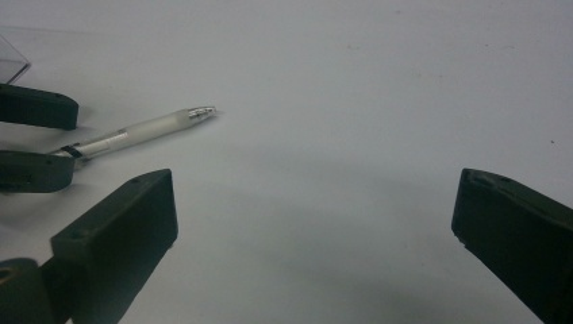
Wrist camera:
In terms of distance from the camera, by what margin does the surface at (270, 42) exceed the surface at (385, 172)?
It's 7.1 centimetres deeper.
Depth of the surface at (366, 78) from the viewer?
It's about 18.3 centimetres away.
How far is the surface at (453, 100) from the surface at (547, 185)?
Best guess: 6.1 centimetres.
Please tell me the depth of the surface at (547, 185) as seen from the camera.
About 13.1 centimetres.
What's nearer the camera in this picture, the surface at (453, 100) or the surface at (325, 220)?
The surface at (325, 220) is in front.
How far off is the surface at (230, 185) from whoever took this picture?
I'd estimate 15.5 centimetres.
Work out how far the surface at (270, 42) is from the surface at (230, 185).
It's about 12.0 centimetres.
